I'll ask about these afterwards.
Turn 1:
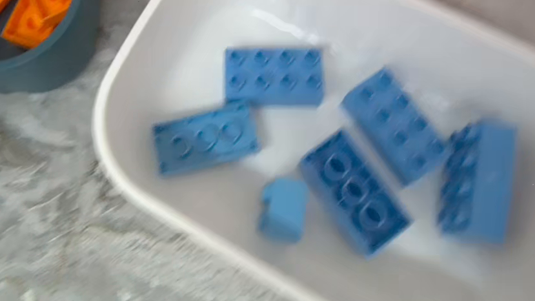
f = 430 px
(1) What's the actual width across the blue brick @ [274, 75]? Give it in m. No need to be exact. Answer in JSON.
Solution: {"value_m": 0.04}
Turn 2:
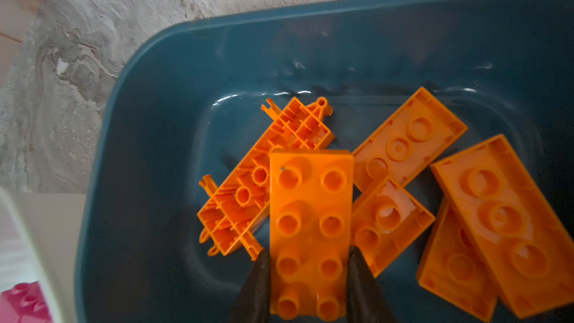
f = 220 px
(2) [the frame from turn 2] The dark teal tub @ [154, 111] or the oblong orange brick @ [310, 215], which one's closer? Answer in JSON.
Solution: {"value": "oblong orange brick"}
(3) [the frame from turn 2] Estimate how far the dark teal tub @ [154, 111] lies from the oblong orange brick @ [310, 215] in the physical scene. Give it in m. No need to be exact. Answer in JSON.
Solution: {"value_m": 0.12}
